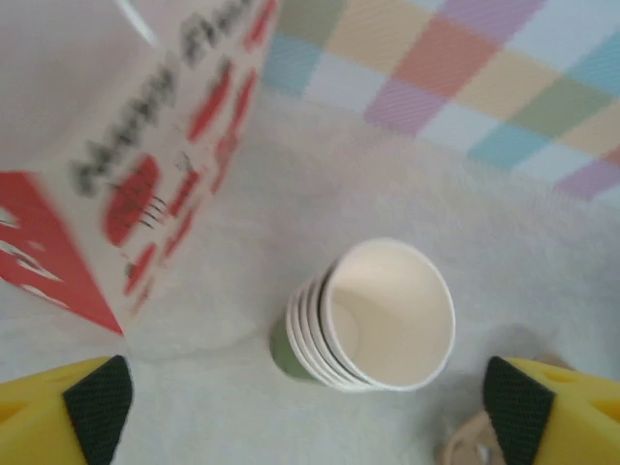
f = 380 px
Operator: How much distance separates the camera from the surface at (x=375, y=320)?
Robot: 303 millimetres
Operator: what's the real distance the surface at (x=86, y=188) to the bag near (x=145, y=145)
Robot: 39 millimetres
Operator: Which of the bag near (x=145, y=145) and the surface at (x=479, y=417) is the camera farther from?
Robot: the surface at (x=479, y=417)
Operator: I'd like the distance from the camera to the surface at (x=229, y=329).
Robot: 360 millimetres
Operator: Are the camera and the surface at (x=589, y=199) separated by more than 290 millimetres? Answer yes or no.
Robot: yes
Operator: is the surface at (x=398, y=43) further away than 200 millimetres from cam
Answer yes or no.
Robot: yes
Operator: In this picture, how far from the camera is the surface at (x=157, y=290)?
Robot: 351 millimetres
